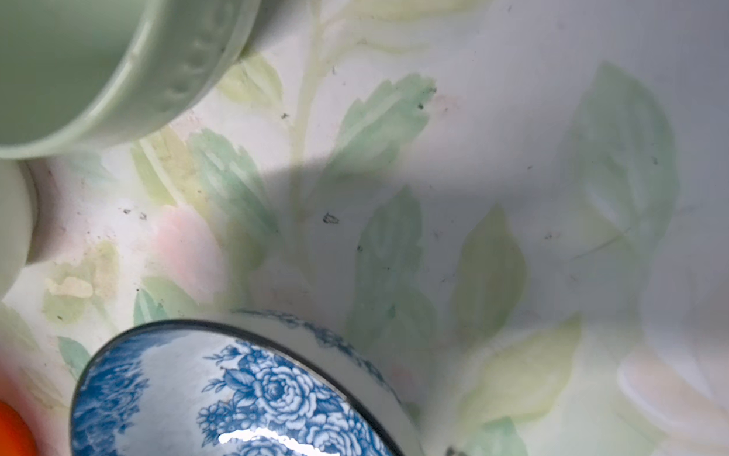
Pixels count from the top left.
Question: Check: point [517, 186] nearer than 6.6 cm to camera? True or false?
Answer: false

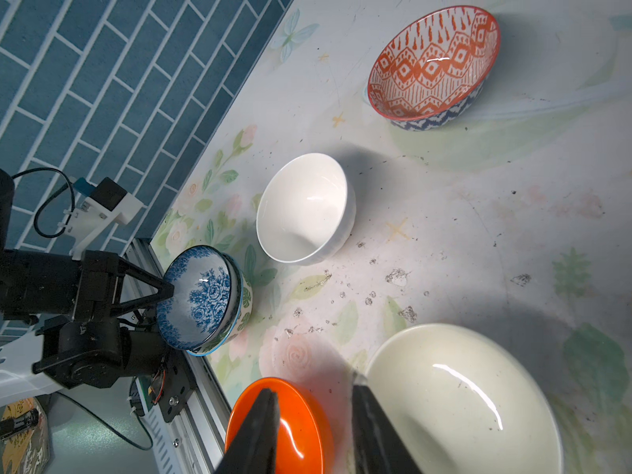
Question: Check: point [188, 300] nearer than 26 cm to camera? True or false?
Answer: false

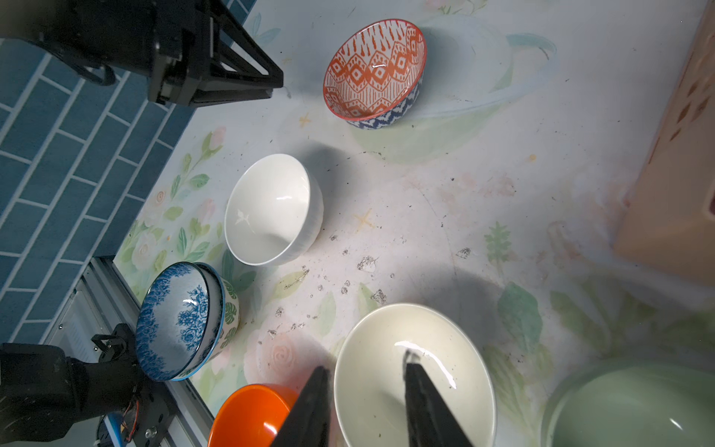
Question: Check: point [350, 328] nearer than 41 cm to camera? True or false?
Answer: true

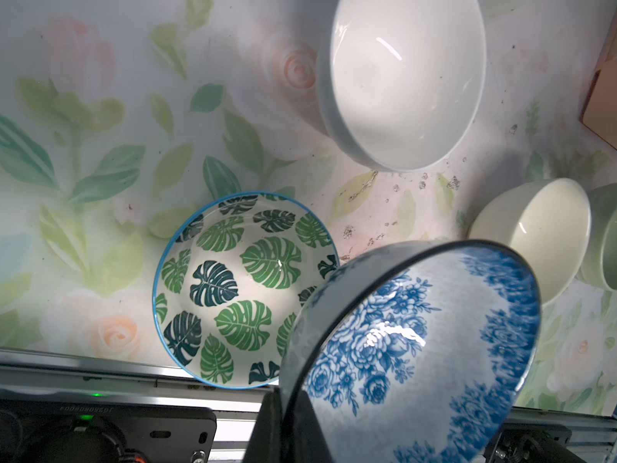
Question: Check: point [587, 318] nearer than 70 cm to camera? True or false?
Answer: true

